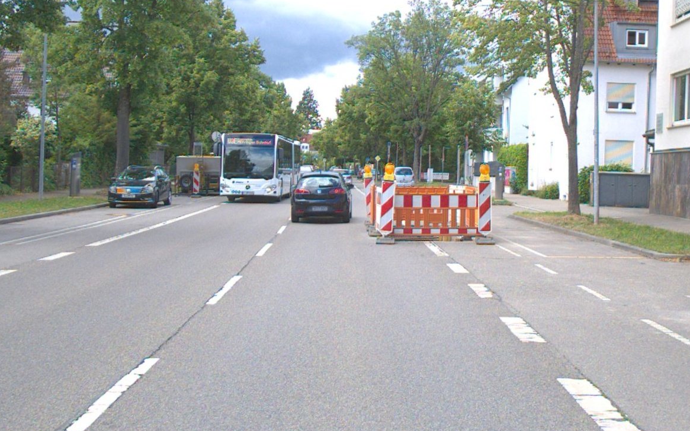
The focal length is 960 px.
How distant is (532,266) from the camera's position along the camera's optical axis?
15.7m

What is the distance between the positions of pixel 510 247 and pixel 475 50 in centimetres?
1003

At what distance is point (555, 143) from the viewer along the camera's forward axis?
50.1 m

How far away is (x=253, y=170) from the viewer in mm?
42567

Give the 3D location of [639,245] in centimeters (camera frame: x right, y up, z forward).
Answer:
(593, -57, 1905)

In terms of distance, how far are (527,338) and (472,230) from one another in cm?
1212

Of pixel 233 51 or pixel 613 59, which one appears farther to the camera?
pixel 233 51

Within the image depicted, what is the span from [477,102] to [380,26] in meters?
30.5

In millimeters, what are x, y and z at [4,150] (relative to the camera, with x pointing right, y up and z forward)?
(-15232, 2813, 43633)

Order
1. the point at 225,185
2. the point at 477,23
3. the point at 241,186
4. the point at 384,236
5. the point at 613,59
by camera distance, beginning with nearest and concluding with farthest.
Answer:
1. the point at 384,236
2. the point at 477,23
3. the point at 241,186
4. the point at 613,59
5. the point at 225,185

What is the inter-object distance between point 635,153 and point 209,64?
90.6ft

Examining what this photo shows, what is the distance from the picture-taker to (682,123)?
29.1 metres

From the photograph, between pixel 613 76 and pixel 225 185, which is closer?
pixel 613 76

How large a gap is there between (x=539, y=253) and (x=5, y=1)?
1374 centimetres

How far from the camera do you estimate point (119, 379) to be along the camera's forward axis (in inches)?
284

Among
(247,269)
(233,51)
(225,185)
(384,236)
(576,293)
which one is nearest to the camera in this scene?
(576,293)

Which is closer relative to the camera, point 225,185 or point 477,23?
point 477,23

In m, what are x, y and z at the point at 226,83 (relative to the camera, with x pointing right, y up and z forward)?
(-7.46, 7.97, 60.40)

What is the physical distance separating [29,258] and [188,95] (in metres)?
43.5

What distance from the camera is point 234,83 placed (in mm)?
59648

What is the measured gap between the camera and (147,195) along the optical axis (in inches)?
1410

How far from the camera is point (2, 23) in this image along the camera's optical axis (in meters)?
21.2

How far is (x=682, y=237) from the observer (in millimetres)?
20600
